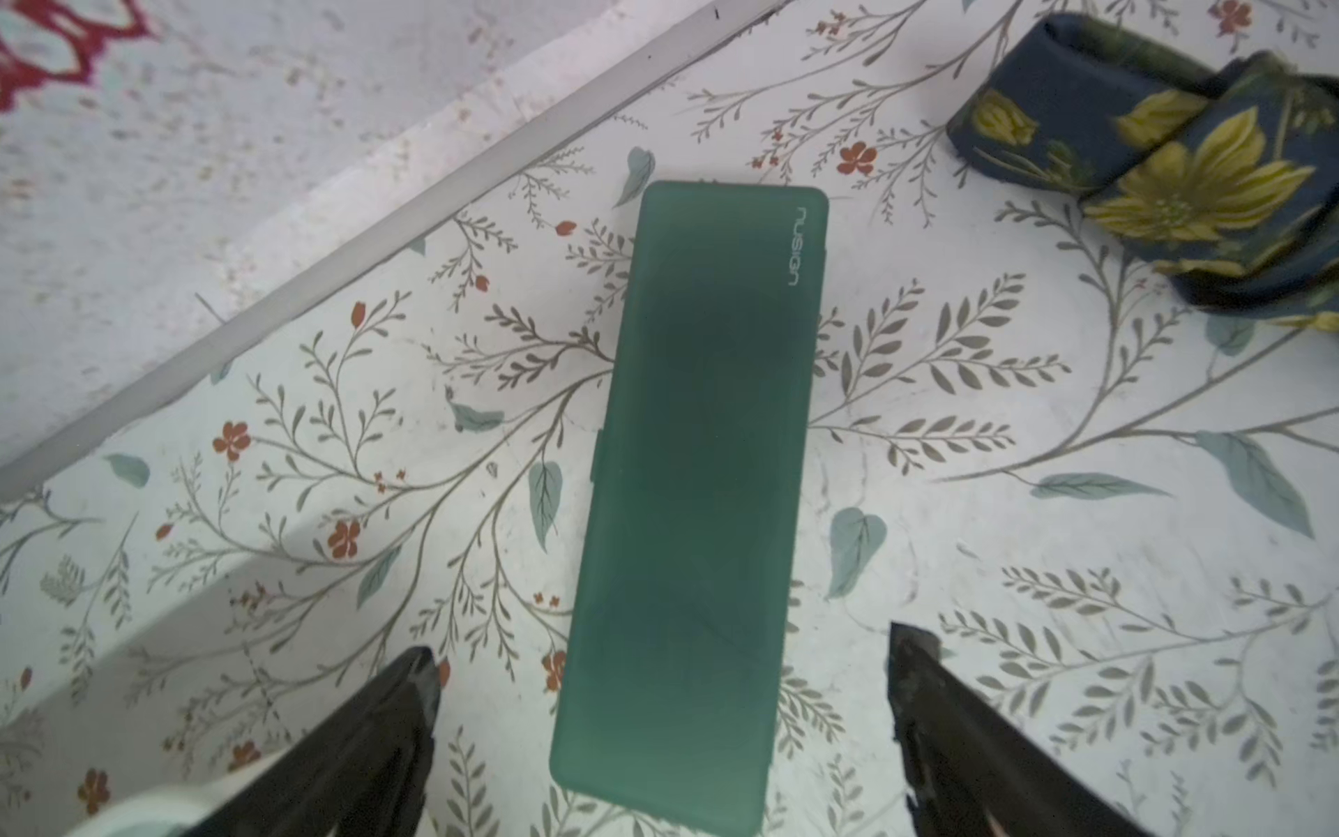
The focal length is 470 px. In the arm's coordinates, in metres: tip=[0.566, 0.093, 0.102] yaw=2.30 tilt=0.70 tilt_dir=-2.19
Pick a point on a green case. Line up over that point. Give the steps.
Green case: pixel (671, 678)
Going straight down, the gripper lands at: (700, 617)
Offset right in the image ≈ -0.010 m
Offset up in the image ≈ -0.018 m
Image right, in the arm's axes = (cos(yaw), sin(yaw)) = (cos(2.30), sin(2.30)) = (-0.666, 0.746)
Image up, in the arm's axes = (-sin(yaw), cos(yaw)) = (-0.746, -0.666)
Move = offset right · image right + offset up · image up = -0.010 · (-0.666, 0.746) + (-0.018) · (-0.746, -0.666) = (0.020, 0.005) m
New position = tip + move = (0.566, 0.093) + (0.020, 0.005) = (0.586, 0.098) m
Length of the move = √(0.020² + 0.005²) = 0.021 m
Lined up before the move (within 0.02 m)? 0.021 ≥ 0.02, so no
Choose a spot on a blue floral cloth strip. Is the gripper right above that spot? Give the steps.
Blue floral cloth strip: pixel (1192, 155)
Going straight down, the gripper lands at: (700, 617)
Offset right in the image ≈ 0.141 m
Offset up in the image ≈ 0.123 m
Image right, in the arm's axes = (cos(yaw), sin(yaw)) = (cos(2.30), sin(2.30)) = (-0.666, 0.746)
Image up, in the arm's axes = (-sin(yaw), cos(yaw)) = (-0.746, -0.666)
Move = offset right · image right + offset up · image up = 0.141 · (-0.666, 0.746) + 0.123 · (-0.746, -0.666) = (-0.186, 0.023) m
New position = tip + move = (0.566, 0.093) + (-0.186, 0.023) = (0.380, 0.116) m
Length of the move = √((-0.186)² + 0.023²) = 0.187 m
Lined up (within 0.02 m)? 0.187 ≥ 0.02, so no
